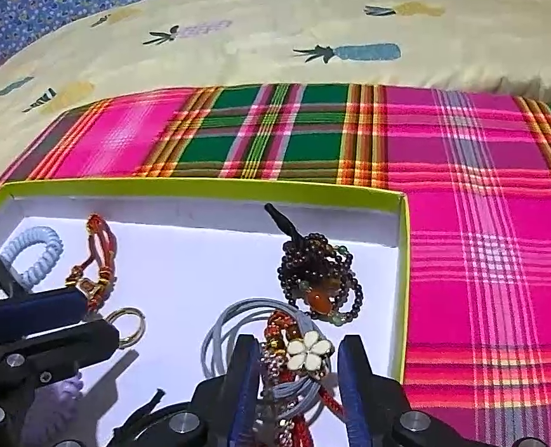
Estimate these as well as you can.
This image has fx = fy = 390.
Question: How far apart are the white flower charm located at <310, 349> and the point at <428, 52> in real space, point to point in metres? A rough figure will do.
Answer: 0.55 metres.

Question: Is the point at <428, 52> farther from the camera than the white flower charm located at <310, 349>, or is it the other way around?
Answer: The point at <428, 52>.

Question: Estimate the distance from the camera to the point at <176, 263>. Give it in metres. A rough figure will do.
Answer: 0.20 metres.

Question: If you measured from the camera, would the point at <403, 255> or the point at <44, 186> be closer?
Answer: The point at <403, 255>.

Question: Need depth of the point at <494, 29> from the camera. Give it in metres. A rough figure will do.
Answer: 0.62 metres.

Question: i need the depth for the point at <207, 253>
Give it in metres. A rough figure will do.
Answer: 0.20 metres.

Question: Find out if the point at <91, 298> is farther than 0.1 metres from the camera
True or false?
Answer: True.

